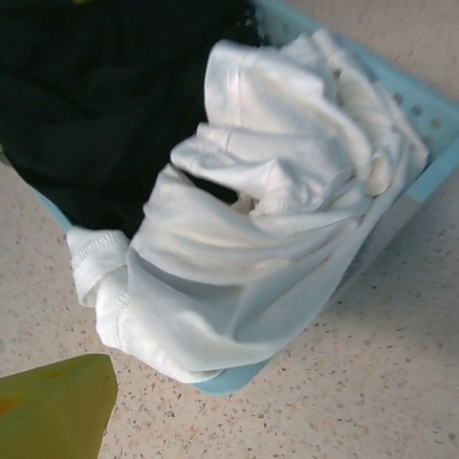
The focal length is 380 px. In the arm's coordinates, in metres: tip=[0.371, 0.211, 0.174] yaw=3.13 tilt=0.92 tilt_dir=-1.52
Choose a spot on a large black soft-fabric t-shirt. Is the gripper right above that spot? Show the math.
Large black soft-fabric t-shirt: at (92, 96)
Where the gripper would land: (309, 399)
Offset right in the picture ≈ -0.118 m
Offset up in the picture ≈ 0.158 m
Picture right, in the arm's axes = (cos(yaw), sin(yaw)) = (cos(3.13), sin(3.13)) = (-1.000, 0.012)
Picture up, in the arm's axes = (-sin(yaw), cos(yaw)) = (-0.012, -1.000)
Move = offset right × picture right + offset up × picture up = -0.118 × (-1.000, 0.012) + 0.158 × (-0.012, -1.000) = (0.116, -0.159) m
Target = tip + move = (0.371, 0.211) + (0.116, -0.159) = (0.487, 0.052) m
Length of the move = √(0.116² + (-0.159)²) = 0.197 m
Lined up (within 0.02 m)? 0.197 ≥ 0.02, so no
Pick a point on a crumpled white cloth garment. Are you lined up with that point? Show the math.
Crumpled white cloth garment: at (263, 220)
Where the gripper would land: (309, 399)
Offset right in the picture ≈ -0.017 m
Offset up in the picture ≈ 0.077 m
Picture right, in the arm's axes = (cos(yaw), sin(yaw)) = (cos(3.13), sin(3.13)) = (-1.000, 0.012)
Picture up, in the arm's axes = (-sin(yaw), cos(yaw)) = (-0.012, -1.000)
Move = offset right × picture right + offset up × picture up = -0.017 × (-1.000, 0.012) + 0.077 × (-0.012, -1.000) = (0.016, -0.077) m
Target = tip + move = (0.371, 0.211) + (0.016, -0.077) = (0.387, 0.134) m
Length of the move = √(0.016² + (-0.077)²) = 0.079 m
Lined up (within 0.02 m)? 0.079 ≥ 0.02, so no
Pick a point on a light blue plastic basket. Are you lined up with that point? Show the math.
Light blue plastic basket: at (436, 134)
Where the gripper would land: (309, 399)
Offset right in the picture ≈ 0.086 m
Offset up in the picture ≈ 0.149 m
Picture right, in the arm's axes = (cos(yaw), sin(yaw)) = (cos(3.13), sin(3.13)) = (-1.000, 0.012)
Picture up, in the arm's axes = (-sin(yaw), cos(yaw)) = (-0.012, -1.000)
Move = offset right × picture right + offset up × picture up = 0.086 × (-1.000, 0.012) + 0.149 × (-0.012, -1.000) = (-0.088, -0.148) m
Target = tip + move = (0.371, 0.211) + (-0.088, -0.148) = (0.283, 0.063) m
Length of the move = √((-0.088)² + (-0.148)²) = 0.172 m
Lined up (within 0.02 m)? 0.172 ≥ 0.02, so no
